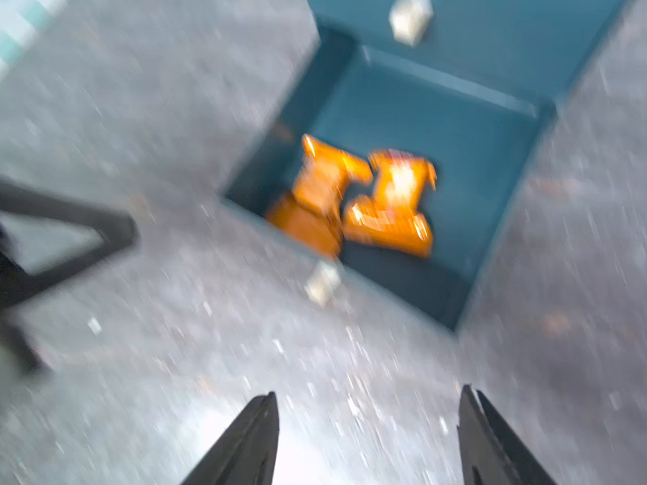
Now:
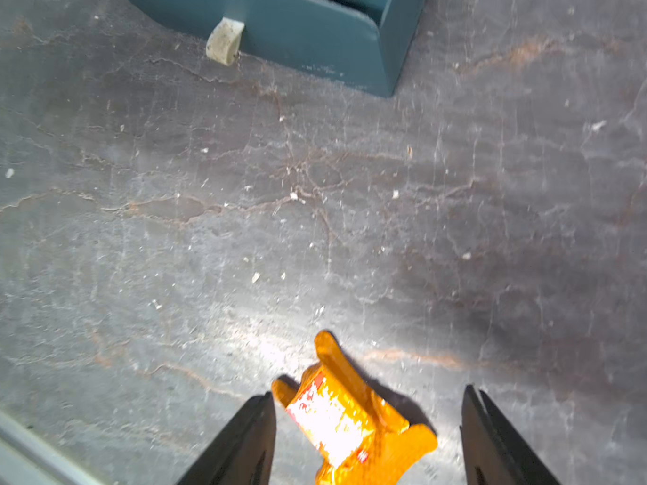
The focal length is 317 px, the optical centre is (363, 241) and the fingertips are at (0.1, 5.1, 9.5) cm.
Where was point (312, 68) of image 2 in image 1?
[381, 300]
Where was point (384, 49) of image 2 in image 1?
[447, 310]
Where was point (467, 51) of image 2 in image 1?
[507, 309]
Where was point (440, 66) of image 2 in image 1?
[485, 316]
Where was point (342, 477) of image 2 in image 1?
out of view
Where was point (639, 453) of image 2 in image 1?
out of view
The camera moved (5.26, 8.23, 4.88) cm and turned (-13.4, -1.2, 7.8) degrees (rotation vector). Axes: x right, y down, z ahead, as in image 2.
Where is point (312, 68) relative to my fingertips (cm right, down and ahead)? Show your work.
Match in image 1: (381, 300)
Lens distortion: small, but non-square pixels can throw off triangulation
Depth ≈ 20.0 cm
Right of the camera ≈ -3.2 cm
Down from the camera ≈ -10.1 cm
From the fingertips = (right, down, depth) - fingertips = (-3.2, -10.1, 20.0) - (0.1, 5.1, 9.5) = (-3.3, -15.2, 10.5) cm
Would the fingertips close on that exact spot? no
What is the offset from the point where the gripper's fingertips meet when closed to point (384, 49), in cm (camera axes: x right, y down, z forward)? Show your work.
Match in image 1: (447, 310)
Lens distortion: small, but non-square pixels can throw off triangulation
Depth ≈ 15.5 cm
Right of the camera ≈ 1.1 cm
Down from the camera ≈ -8.7 cm
From the fingertips = (right, down, depth) - fingertips = (1.1, -8.7, 15.5) - (0.1, 5.1, 9.5) = (1.0, -13.8, 6.0) cm
Would the fingertips close on that exact spot? no
